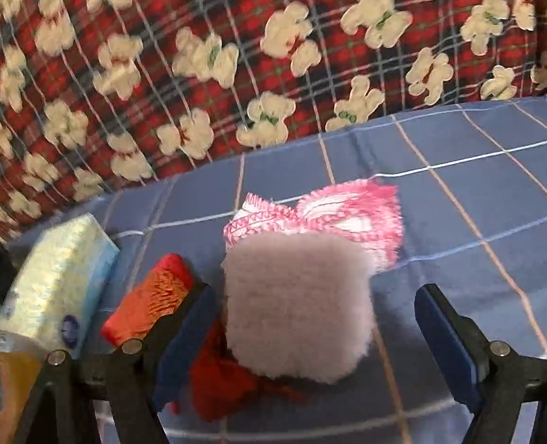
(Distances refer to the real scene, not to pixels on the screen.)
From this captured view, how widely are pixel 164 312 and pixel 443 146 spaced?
0.277 meters

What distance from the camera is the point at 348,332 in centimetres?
11.6

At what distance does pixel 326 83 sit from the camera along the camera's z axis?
292 mm

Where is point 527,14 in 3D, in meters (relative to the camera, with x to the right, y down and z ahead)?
(0.317, -0.270, 0.193)

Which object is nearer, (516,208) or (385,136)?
(516,208)

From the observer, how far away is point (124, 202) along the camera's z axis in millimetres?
344

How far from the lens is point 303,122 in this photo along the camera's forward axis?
0.326 meters

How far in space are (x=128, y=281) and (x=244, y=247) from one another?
0.154 metres

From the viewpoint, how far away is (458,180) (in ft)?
0.678

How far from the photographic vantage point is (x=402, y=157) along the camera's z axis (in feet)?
0.825

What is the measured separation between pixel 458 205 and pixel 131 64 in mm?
341

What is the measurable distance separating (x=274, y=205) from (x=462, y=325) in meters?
0.118

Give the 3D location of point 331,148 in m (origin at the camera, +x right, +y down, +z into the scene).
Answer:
(0.060, -0.076, 0.294)

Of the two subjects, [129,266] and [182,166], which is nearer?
[129,266]

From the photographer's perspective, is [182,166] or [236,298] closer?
[236,298]

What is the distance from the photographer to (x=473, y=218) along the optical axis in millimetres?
175

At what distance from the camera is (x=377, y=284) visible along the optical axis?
16.6 centimetres
